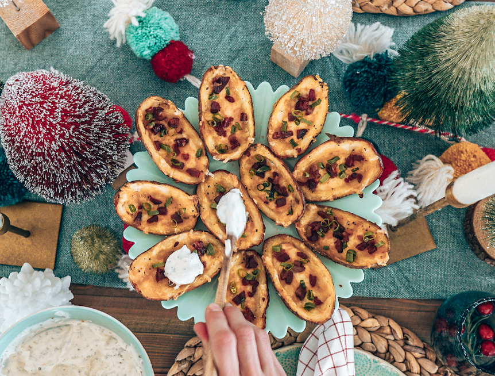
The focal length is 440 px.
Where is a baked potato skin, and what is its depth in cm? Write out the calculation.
Pixel: (228, 112)
Edges: (220, 65), (231, 159)
Apparent size = √((231 - 220)² + (159 - 65)²) = 95 px
Physical size ≈ 10.8 cm
Distance from the camera = focal length · physical size / apparent size = 440 · 10.8 / 95 = 50.0 cm
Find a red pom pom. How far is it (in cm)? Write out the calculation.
Pixel: (173, 61)
Edges: (156, 75), (188, 49)
Apparent size = √((188 - 156)² + (75 - 49)²) = 41 px
Physical size ≈ 5.1 cm
Distance from the camera = focal length · physical size / apparent size = 440 · 5.1 / 41 = 54.7 cm
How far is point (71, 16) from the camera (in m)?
0.589
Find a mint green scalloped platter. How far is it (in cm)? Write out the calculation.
Pixel: (208, 291)
Edges: (247, 84), (284, 334)
Apparent size = √((284 - 247)² + (334 - 84)²) = 253 px
Physical size ≈ 28.1 cm
Distance from the camera = focal length · physical size / apparent size = 440 · 28.1 / 253 = 48.9 cm
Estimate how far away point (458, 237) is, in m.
0.564
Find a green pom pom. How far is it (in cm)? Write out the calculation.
Pixel: (370, 83)
Edges: (362, 110), (378, 54)
Apparent size = √((378 - 362)² + (110 - 54)²) = 58 px
Physical size ≈ 6.9 cm
Distance from the camera = focal length · physical size / apparent size = 440 · 6.9 / 58 = 52.3 cm
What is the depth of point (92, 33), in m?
0.586
